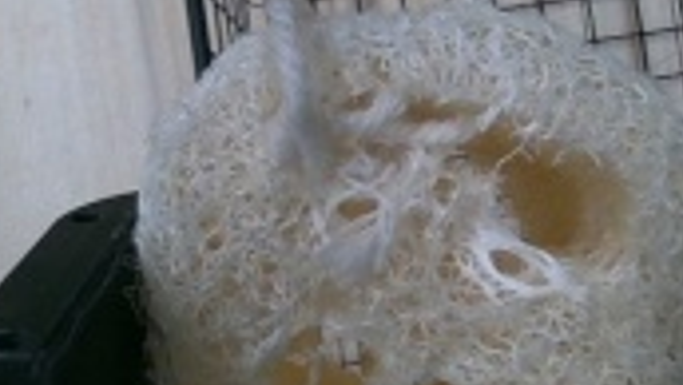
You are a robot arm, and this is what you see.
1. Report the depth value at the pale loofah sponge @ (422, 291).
3.1 inches
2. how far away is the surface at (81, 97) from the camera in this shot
10.0 inches
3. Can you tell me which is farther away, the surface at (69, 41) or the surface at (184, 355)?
the surface at (69, 41)
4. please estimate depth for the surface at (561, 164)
3.2 inches
